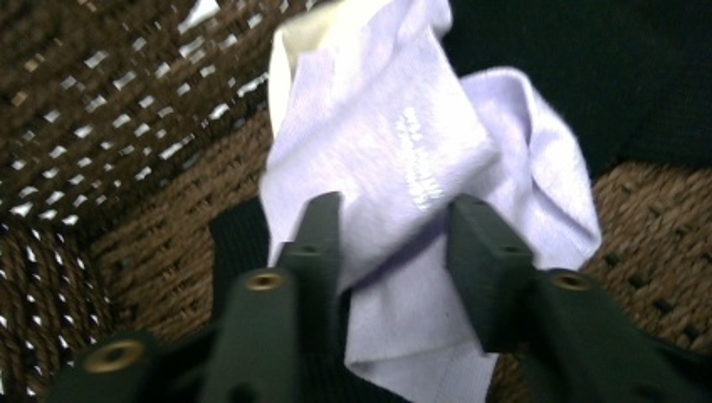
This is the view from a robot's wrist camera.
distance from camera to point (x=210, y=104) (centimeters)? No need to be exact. 17 centimeters, roughly.
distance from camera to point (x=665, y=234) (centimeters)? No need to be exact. 13 centimeters, roughly.
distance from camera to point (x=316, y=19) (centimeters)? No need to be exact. 16 centimeters, roughly.
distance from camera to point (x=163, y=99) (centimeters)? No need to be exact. 15 centimeters, roughly.
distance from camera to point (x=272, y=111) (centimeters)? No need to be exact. 16 centimeters, roughly.
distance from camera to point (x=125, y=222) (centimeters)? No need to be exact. 19 centimeters, roughly.
